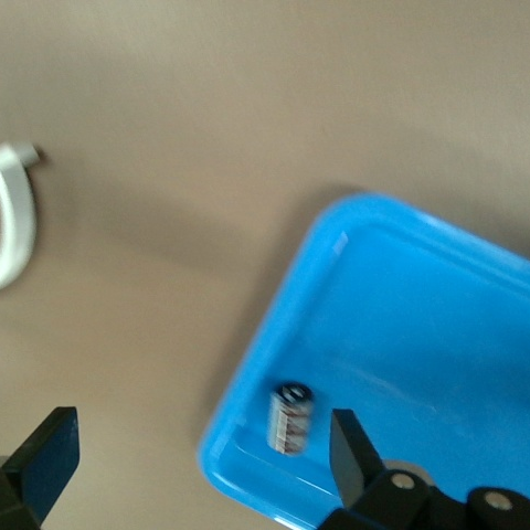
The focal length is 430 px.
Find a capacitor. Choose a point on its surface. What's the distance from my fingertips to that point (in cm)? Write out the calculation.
Where the fingertips would meet: at (204, 431), depth ≈ 16.4 cm
Capacitor: at (290, 417), depth ≈ 30.6 cm
Ahead = object depth - fingertip depth = 30.6 - 16.4 = 14.2 cm
Right of the fingertips ≈ 5.3 cm
Down from the fingertips ≈ 4.4 cm
Total distance = √(ahead² + right² + down²) = √(14.2² + 5.3² + 4.4²) = 15.8 cm
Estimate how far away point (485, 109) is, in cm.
24.4
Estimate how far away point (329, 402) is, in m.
0.33
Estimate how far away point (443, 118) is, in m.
0.25
